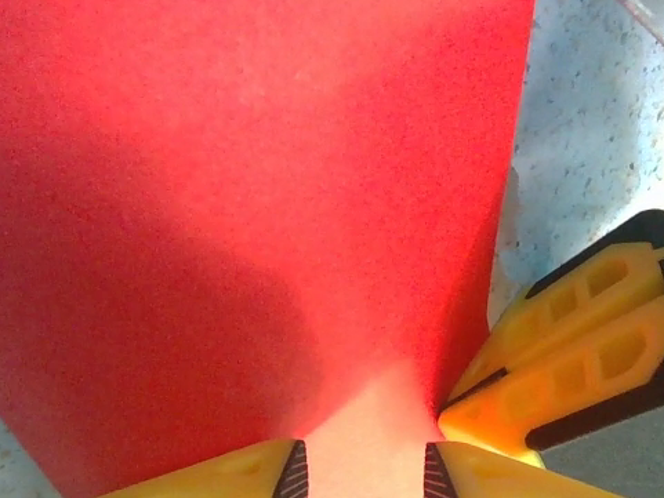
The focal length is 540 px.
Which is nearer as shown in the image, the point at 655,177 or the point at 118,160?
the point at 118,160

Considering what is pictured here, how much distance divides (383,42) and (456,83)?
21 millimetres

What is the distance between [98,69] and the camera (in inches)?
2.82

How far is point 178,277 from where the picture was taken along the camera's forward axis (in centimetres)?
8.4

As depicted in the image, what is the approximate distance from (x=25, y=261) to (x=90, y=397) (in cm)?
2.3

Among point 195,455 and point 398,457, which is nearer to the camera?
point 195,455

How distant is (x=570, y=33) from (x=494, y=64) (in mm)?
32

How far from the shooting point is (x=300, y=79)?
89 millimetres

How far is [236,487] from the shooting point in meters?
0.07

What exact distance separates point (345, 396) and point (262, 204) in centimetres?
4.6

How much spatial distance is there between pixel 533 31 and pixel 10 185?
0.365 ft

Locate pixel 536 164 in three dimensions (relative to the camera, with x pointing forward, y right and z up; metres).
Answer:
(0.135, 0.052, 0.021)

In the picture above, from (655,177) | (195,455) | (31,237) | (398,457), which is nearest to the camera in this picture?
(31,237)

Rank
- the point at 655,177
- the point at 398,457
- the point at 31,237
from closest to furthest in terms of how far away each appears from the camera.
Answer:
the point at 31,237
the point at 398,457
the point at 655,177

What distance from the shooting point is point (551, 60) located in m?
0.13

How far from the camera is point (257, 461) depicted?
0.257 feet

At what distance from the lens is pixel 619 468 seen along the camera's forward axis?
0.09 m

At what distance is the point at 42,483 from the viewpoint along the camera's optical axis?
0.261 feet

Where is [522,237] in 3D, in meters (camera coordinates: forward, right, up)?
(0.138, 0.050, 0.003)

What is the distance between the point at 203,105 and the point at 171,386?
4.4cm

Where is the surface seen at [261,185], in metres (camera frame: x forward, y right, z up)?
(0.089, -0.011, 0.010)

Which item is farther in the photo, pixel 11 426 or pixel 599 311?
pixel 599 311

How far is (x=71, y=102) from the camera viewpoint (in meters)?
0.07
